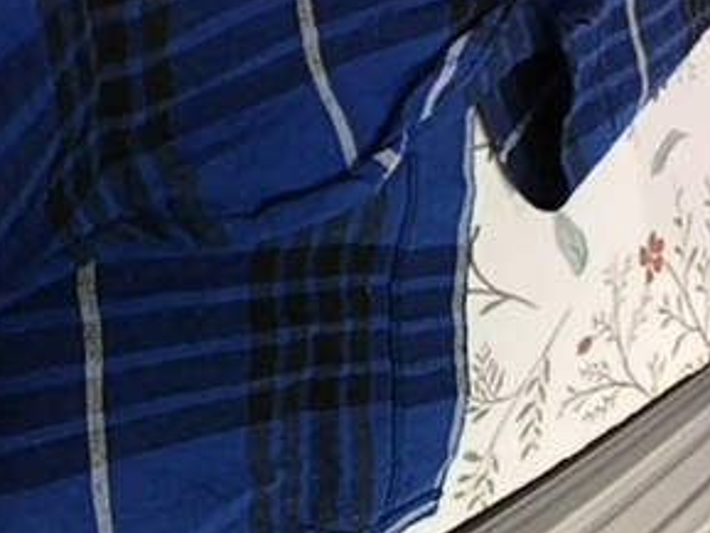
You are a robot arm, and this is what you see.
**What is the distance between the camera and the point at x=448, y=202? (in millimetres)**
Looks like 200 mm.

**Which is further off, the point at x=413, y=278 or the point at x=512, y=298?**
I think the point at x=512, y=298.

**For this photo, is the point at x=674, y=492 or the point at x=217, y=443 closer to the camera?**
The point at x=217, y=443 is closer.

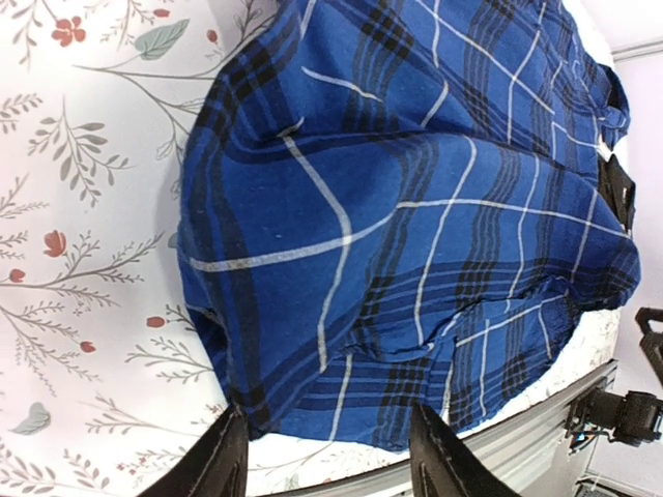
**What is the distance between the camera and the point at x=482, y=414? (in millimetres)**
Looks like 273 mm.

**Which is further off, the point at x=131, y=108 or the point at x=341, y=39?**
I think the point at x=341, y=39.

**For this photo, is the point at x=362, y=62 or the point at x=592, y=325 closer to the camera?**
The point at x=362, y=62 is closer.

